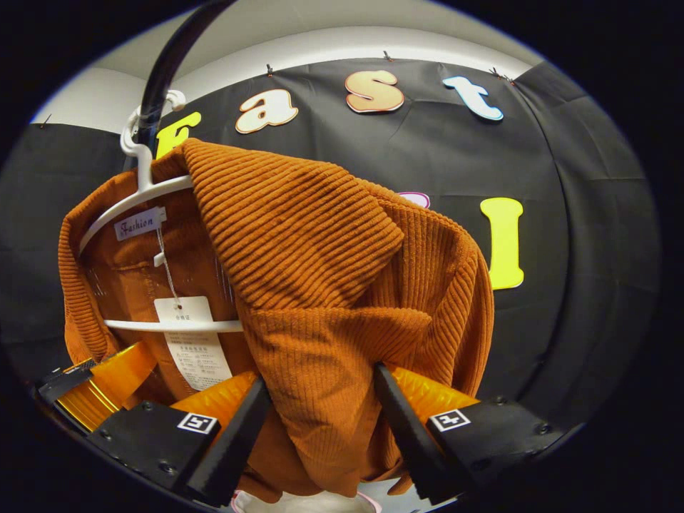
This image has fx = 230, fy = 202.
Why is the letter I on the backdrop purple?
It's yellow, not purple.
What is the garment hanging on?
A white hanger.
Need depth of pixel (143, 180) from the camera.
Pixel (143, 180) sits about 8.8 centimeters away.
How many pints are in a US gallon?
Eight pints.
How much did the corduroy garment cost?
I can't tell its price from the photo.
